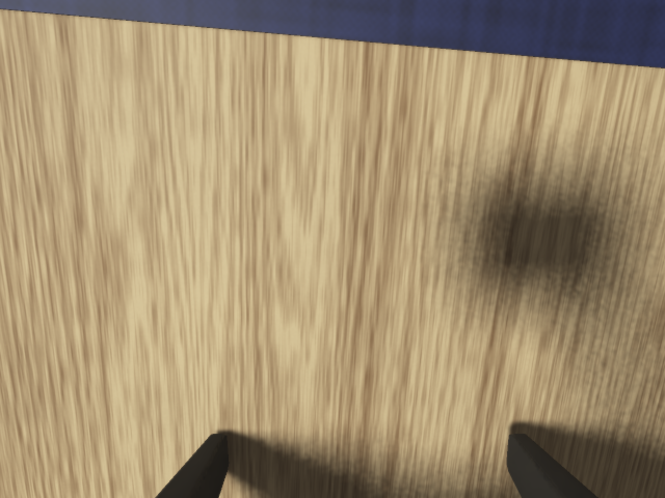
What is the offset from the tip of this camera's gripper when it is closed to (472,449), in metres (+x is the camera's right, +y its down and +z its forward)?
(0.032, 0.003, 0.006)

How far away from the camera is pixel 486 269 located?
0.107 metres

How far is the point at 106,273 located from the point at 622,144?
0.443 ft

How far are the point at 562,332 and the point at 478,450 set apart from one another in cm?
4.3

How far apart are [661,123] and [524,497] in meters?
0.101

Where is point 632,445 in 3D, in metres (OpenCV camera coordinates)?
(0.092, 0.060, 0.123)

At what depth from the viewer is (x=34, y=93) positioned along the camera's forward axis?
9.2cm

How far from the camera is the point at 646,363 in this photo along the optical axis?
11.6 centimetres

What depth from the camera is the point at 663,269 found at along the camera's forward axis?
110 mm

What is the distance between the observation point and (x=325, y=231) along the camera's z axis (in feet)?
0.337

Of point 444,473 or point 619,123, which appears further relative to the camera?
point 444,473

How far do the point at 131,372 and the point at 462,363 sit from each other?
0.300 feet

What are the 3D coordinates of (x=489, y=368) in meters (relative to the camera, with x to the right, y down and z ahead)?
(0.045, 0.034, 0.114)

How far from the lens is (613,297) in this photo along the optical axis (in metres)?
0.111

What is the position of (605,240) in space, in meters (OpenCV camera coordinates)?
(0.073, -0.002, 0.107)

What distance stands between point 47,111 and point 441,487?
0.483 ft

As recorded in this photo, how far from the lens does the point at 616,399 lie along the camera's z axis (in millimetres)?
118

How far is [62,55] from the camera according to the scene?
90mm

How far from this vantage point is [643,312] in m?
0.112

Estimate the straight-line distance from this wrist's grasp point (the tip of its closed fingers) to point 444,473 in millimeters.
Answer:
28

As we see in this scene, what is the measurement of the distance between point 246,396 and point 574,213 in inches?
3.98
